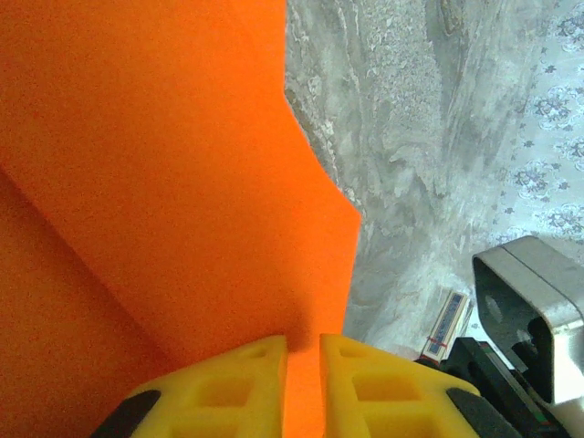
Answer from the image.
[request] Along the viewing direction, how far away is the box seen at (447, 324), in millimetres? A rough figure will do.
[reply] 376 mm
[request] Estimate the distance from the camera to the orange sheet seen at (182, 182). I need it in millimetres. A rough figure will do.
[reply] 61 mm
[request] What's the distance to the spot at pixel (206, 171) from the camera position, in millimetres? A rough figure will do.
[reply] 63 mm
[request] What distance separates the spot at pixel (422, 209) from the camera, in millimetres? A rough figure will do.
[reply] 222 mm
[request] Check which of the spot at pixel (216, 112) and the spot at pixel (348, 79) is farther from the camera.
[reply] the spot at pixel (348, 79)
